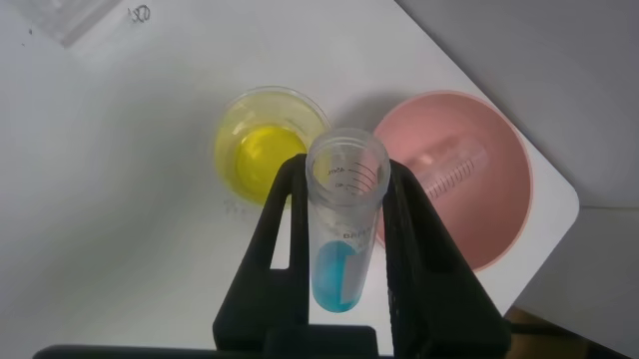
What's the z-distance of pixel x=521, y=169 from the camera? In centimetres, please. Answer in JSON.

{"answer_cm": 27.3}

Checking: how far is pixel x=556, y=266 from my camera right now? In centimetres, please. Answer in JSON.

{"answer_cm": 51.1}

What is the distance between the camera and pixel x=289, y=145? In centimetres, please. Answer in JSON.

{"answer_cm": 30.3}

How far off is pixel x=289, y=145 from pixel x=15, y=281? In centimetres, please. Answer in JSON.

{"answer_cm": 25.7}

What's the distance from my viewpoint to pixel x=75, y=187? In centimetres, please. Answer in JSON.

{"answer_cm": 27.7}

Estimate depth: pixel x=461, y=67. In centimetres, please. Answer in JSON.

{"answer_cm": 33.7}

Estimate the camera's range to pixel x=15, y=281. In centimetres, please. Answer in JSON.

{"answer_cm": 26.8}

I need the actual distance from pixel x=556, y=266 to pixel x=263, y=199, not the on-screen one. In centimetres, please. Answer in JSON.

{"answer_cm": 49.5}

